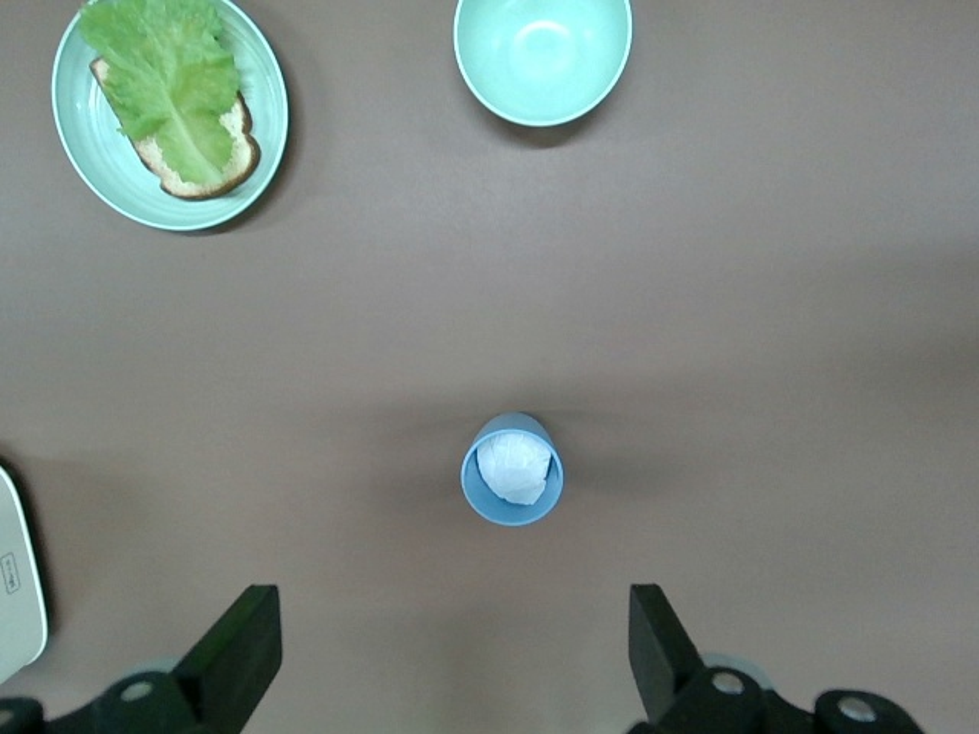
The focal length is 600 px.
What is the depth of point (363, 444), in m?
0.561
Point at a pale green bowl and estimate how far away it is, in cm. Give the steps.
Position in the image: (539, 60)
Endpoints: (458, 63), (624, 63)
Apparent size = 624 - 458 = 166 px
Real size ≈ 12.8 cm
Depth = focal length · real size / apparent size = 600 · 12.8 / 166 = 46.3 cm
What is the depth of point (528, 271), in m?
0.524
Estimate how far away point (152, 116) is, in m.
0.479
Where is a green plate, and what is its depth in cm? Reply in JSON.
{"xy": [103, 156], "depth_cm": 50.8}
